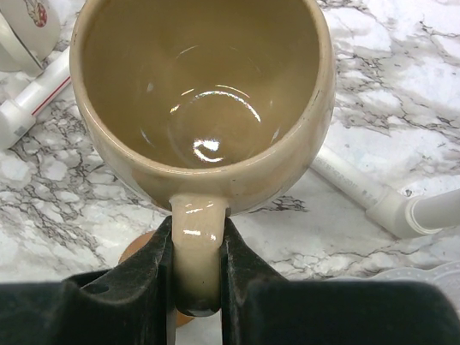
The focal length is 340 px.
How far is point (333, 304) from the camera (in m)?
0.04
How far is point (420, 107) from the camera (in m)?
0.36
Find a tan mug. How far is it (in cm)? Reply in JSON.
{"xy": [203, 76], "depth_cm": 17.5}
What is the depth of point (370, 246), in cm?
31.9
